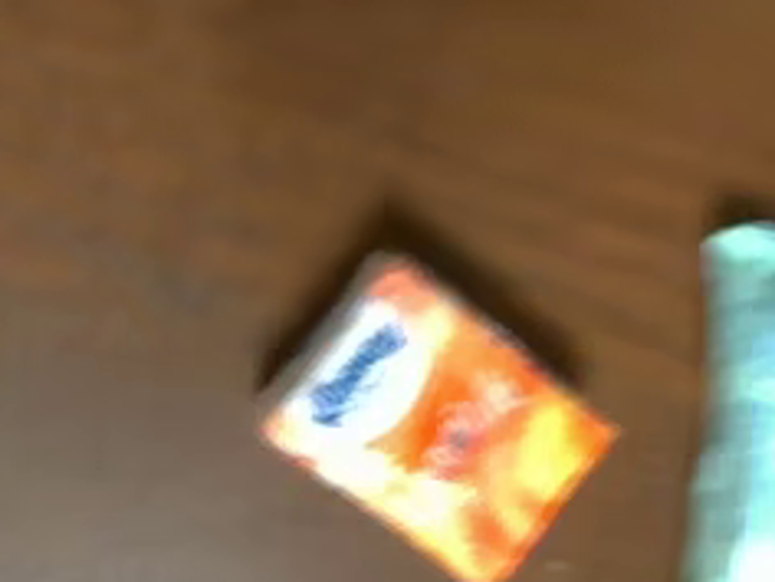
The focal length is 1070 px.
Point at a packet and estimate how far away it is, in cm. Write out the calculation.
Position in the image: (421, 412)
Edges: (318, 335), (553, 516)
Size in pixels = sqrt((553 - 318)^2 + (516 - 335)^2) = 297 px
True size ≈ 7.3 cm
Depth = focal length * true size / size in pixels = 1070 * 7.3 / 297 = 26.3 cm
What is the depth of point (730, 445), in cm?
28.2
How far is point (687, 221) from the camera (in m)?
0.29
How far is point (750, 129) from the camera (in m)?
0.29
